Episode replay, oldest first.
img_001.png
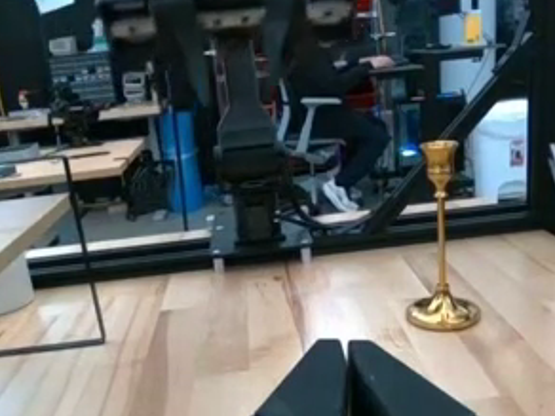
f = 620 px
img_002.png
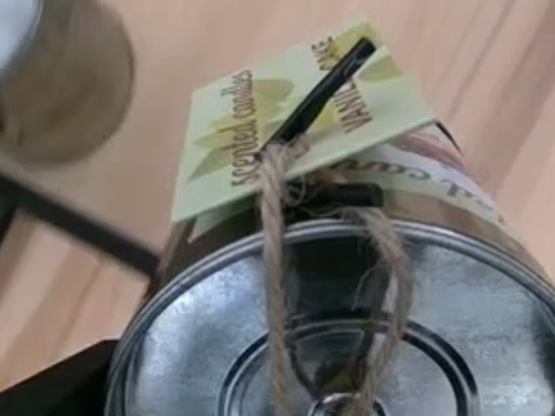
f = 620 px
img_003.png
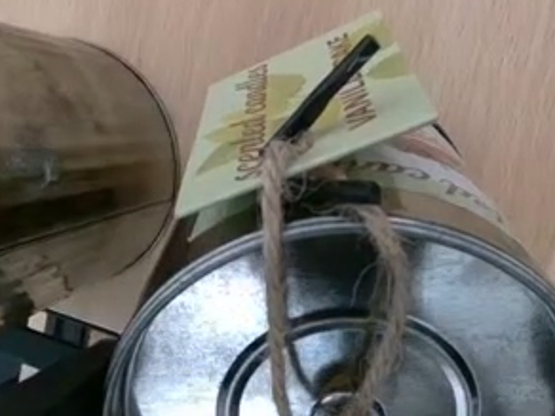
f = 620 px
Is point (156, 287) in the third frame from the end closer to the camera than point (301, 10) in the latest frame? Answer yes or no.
No.
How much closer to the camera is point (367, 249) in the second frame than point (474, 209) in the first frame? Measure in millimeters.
745 millimeters.
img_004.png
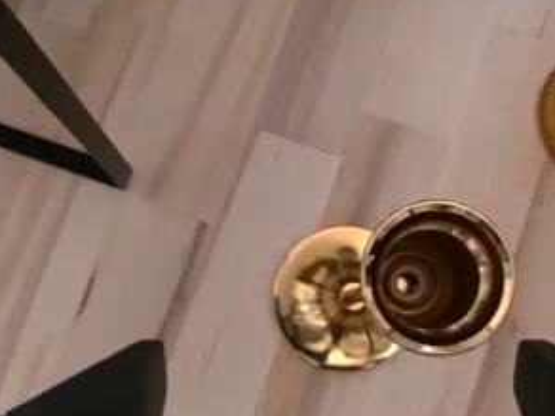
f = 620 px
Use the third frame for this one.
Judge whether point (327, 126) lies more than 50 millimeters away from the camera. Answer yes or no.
Yes.
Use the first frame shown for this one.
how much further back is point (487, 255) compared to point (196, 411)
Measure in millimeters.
Roughly 262 millimeters.
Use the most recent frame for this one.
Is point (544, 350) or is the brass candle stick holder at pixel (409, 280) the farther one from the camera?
The brass candle stick holder at pixel (409, 280).
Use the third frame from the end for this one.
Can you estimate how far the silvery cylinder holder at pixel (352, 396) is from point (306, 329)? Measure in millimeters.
Roughly 11 millimeters.
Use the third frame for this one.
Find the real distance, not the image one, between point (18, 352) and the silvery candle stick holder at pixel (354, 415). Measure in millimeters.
Roughly 127 millimeters.
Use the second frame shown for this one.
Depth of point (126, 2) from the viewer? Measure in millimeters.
Roughly 267 millimeters.
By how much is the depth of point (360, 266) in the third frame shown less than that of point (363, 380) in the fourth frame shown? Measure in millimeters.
198 millimeters.
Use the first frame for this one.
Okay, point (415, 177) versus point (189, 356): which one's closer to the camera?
Point (189, 356).
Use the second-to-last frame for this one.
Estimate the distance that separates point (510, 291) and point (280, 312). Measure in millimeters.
Roughly 30 millimeters.
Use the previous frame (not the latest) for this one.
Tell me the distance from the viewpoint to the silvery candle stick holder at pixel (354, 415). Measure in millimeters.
Roughly 80 millimeters.
